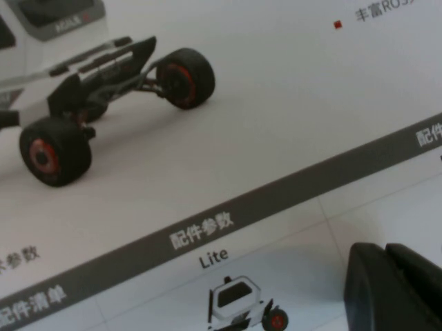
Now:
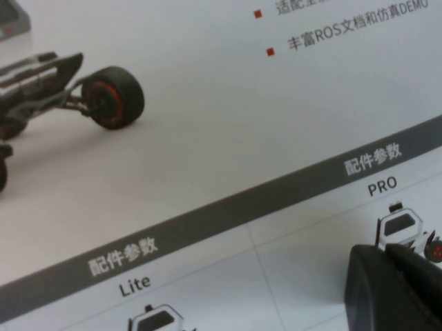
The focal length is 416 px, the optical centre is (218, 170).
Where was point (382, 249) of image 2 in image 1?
on the gripper
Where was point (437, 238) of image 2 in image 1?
out of view
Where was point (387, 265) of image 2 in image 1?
on the gripper
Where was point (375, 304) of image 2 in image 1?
on the gripper
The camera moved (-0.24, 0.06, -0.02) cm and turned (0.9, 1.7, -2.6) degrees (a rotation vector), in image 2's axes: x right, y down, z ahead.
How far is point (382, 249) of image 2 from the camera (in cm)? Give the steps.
Same point in image 1: it moves with the camera, so can't triangulate
Depth ≈ 11.4 cm
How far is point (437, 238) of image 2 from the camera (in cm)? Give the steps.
Same point in image 1: out of view, so can't triangulate
Depth ≈ 11.8 cm
